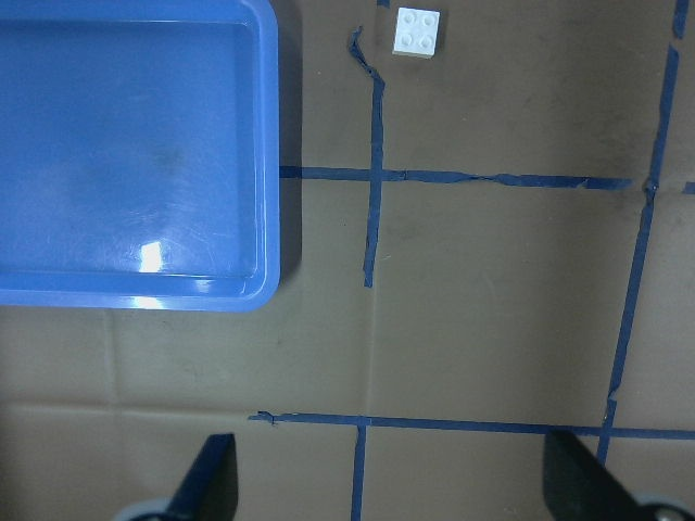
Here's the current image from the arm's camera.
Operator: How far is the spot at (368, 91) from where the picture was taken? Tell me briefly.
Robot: Measured from the camera, the spot at (368, 91) is 16.5 inches away.
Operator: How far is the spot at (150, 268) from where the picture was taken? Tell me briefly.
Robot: Measured from the camera, the spot at (150, 268) is 18.1 inches away.
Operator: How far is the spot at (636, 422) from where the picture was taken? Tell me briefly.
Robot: Measured from the camera, the spot at (636, 422) is 19.1 inches away.
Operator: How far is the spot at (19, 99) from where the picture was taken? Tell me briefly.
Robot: Measured from the camera, the spot at (19, 99) is 16.8 inches away.
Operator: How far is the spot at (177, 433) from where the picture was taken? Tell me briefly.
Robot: Measured from the camera, the spot at (177, 433) is 19.8 inches away.
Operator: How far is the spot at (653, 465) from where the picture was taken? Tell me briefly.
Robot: Measured from the camera, the spot at (653, 465) is 19.5 inches away.
